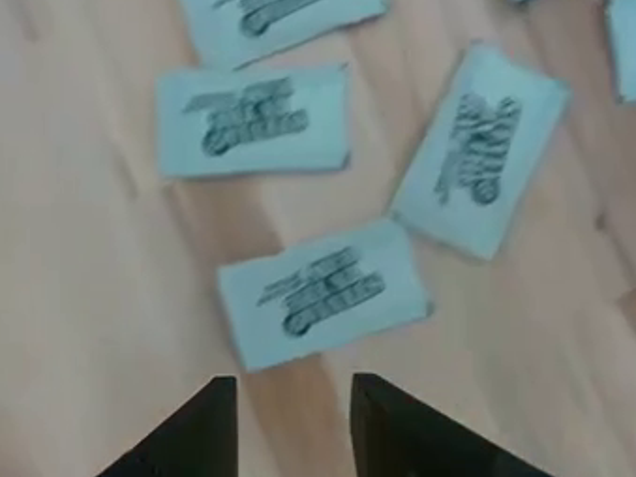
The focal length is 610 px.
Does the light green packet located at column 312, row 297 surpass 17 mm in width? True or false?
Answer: True
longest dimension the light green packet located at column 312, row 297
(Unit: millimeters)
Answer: 61 mm
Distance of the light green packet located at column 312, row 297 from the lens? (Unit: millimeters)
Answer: 194 mm
